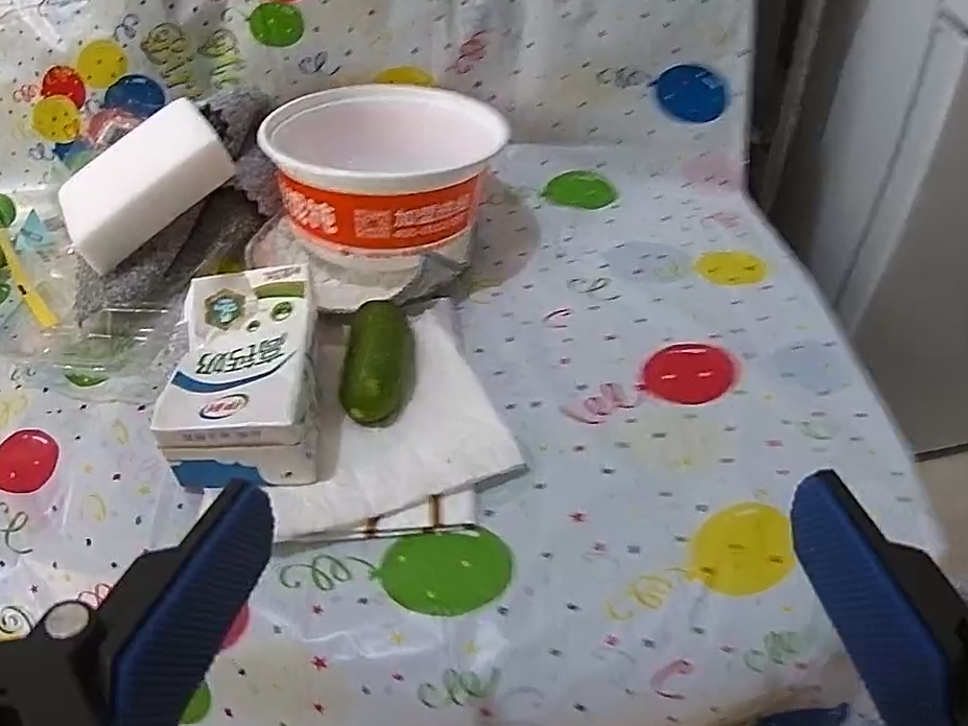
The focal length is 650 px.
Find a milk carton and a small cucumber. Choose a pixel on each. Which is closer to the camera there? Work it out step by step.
Milk carton: pixel (244, 377), depth ~ 25.5 cm
Small cucumber: pixel (377, 360), depth ~ 28.9 cm
Compare the depths: 25.5 < 28.9
Closer to the camera: milk carton
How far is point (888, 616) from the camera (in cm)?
7.1
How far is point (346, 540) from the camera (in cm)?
24.3
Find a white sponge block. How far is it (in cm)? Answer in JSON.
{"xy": [148, 193], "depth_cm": 30.0}
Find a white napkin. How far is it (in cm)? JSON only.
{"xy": [448, 440], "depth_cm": 27.8}
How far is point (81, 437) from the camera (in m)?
0.259
